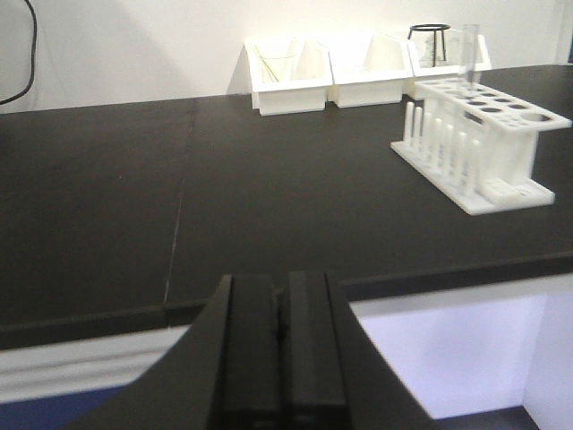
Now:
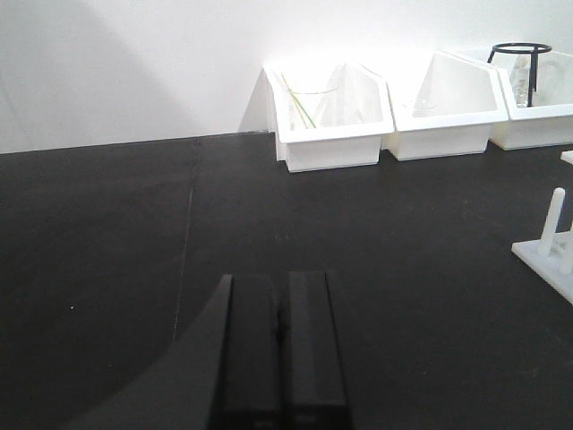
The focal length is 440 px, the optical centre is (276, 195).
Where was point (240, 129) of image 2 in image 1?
[228, 92]
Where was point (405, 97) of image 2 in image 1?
[352, 67]
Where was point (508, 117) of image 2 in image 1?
[413, 74]
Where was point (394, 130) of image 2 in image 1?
[332, 83]
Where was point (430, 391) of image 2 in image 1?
[321, 197]
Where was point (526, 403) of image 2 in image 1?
[368, 198]
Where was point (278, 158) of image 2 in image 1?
[254, 107]
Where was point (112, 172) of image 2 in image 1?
[133, 118]
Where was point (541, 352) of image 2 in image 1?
[386, 183]
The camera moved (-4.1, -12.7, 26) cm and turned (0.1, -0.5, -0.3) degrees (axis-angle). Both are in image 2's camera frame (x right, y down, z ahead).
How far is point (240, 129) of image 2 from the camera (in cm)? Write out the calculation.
In image 1: (228, 92)
Lens distortion: small
Without the rotation = (228, 92) rotated by (-0.1, 0.5, 0.3) degrees = (232, 93)
Shift in y = 93 − 129 = -36 px
Pixels from centre = 93 − 195 = -102 px
Depth = (focal length × move down − pixels from centre × move ahead) ÷ shift = (440 × (-12.7) − (-102) × 26) ÷ (-36) = (-5588 − (-2652)) ÷ (-36) = -2936 ÷ (-36) = 81.6 cm
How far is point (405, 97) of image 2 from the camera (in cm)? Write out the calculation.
In image 1: (352, 67)
Lens distortion: small
Without the rotation = (352, 67) rotated by (-0.1, 0.5, 0.3) degrees = (357, 68)
Shift in x = 357 − 405 = -48 px
Pixels from centre = 357 − 276 = 81 px
Depth = (focal length × move right − pixels from centre × move ahead) ÷ shift = (440 × (-4.1) − 81 × 26) ÷ (-48) = (-1804 − 2106) ÷ (-48) = -3910 ÷ (-48) = 81.5 cm
